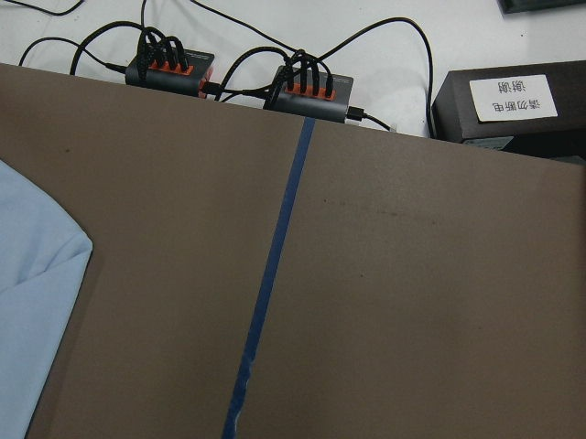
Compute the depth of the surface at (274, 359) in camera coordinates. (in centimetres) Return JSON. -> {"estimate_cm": 33.9}
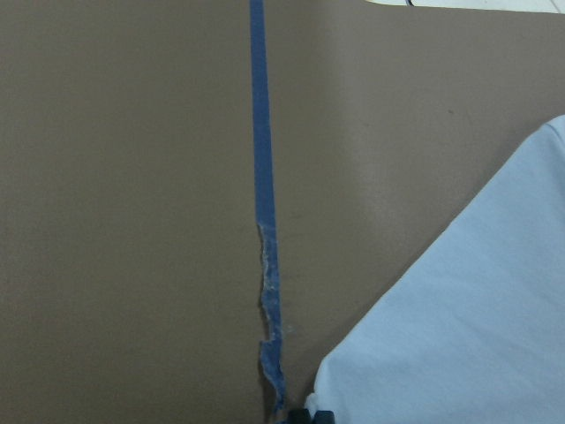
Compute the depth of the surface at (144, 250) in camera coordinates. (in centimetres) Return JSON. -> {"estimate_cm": 19.5}
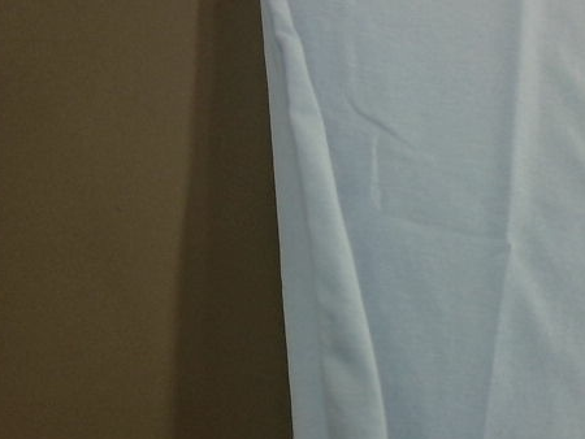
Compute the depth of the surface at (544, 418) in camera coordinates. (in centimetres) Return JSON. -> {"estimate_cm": 22.4}
